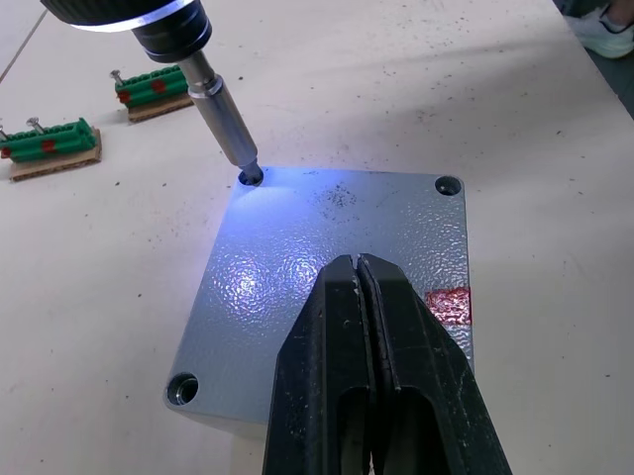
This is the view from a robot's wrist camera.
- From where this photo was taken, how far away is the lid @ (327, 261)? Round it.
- 4in
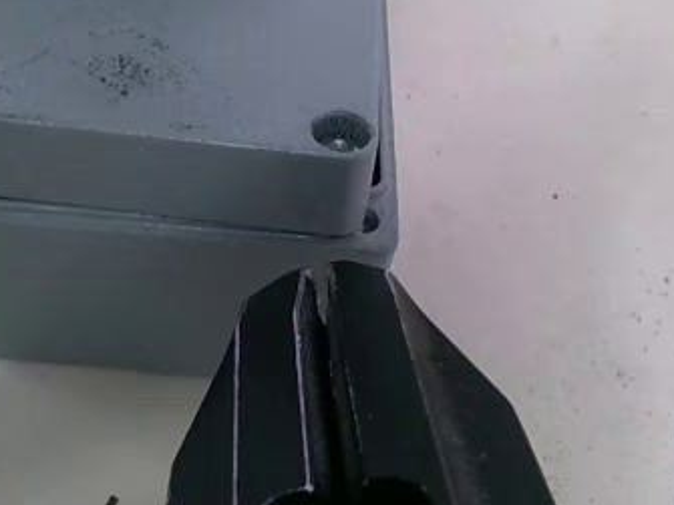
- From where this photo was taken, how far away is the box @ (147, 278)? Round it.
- 4in
